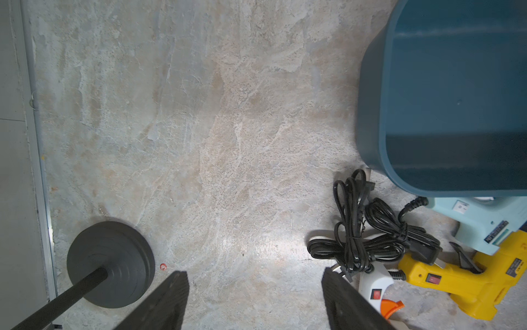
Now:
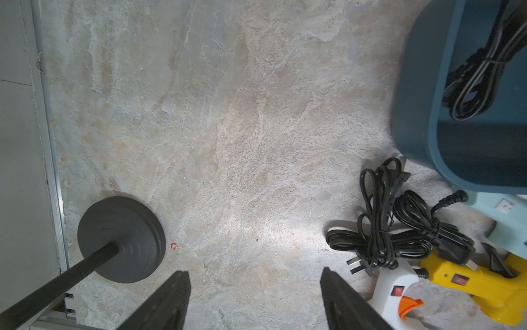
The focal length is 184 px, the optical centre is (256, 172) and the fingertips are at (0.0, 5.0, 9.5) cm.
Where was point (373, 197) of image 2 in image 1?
[346, 206]
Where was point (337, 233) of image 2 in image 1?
[317, 242]
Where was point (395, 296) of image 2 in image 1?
[375, 299]
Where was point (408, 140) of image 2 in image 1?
[367, 153]
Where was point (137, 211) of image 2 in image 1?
[126, 235]
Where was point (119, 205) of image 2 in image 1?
[108, 230]
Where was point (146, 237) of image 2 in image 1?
[135, 259]
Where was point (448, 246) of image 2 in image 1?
[417, 247]
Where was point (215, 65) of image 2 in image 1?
[195, 96]
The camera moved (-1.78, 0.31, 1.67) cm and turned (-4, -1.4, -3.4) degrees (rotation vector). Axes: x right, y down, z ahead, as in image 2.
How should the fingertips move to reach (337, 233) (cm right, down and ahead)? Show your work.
In image 1: (317, 242)
Lens distortion: small
Without the rotation = (317, 242) rotated by (4, 1.4, 3.4) degrees = (317, 232)
Parallax in x = 317 − 337 = -20 px
Pixels from centre = 317 − 256 = 61 px
Depth = (focal length × move right − pixels from centre × move ahead) / parallax = (184 × (-1.78) − 61 × 1.67) / (-20) = (-327.52 − 101.87) / (-20) = -429.39 / (-20) = 21.5 cm
Right of the camera ≈ 9.5 cm
Down from the camera ≈ 6.6 cm
Offset = (right, down, depth) − fingertips = (9.5, 6.6, 21.5) − (0.0, 5.0, 9.5) = (9.5, 1.6, 12.0) cm
Between the fingers? no
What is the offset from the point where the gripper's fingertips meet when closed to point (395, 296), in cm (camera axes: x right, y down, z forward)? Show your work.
In image 1: (375, 299)
Lens distortion: small
Without the rotation = (375, 299) rotated by (4, 1.4, 3.4) degrees = (369, 289)
Parallax in x = 369 − 395 = -26 px
Pixels from centre = 369 − 256 = 113 px
Depth = (focal length × move right − pixels from centre × move ahead) / parallax = (184 × (-1.78) − 113 × 1.67) / (-26) = (-327.52 − 188.71) / (-26) = -516.23 / (-26) = 19.9 cm
Right of the camera ≈ 15.2 cm
Down from the camera ≈ 12.4 cm
Offset = (right, down, depth) − fingertips = (15.2, 12.4, 19.9) − (0.0, 5.0, 9.5) = (15.2, 7.4, 10.4) cm
Between the fingers? no
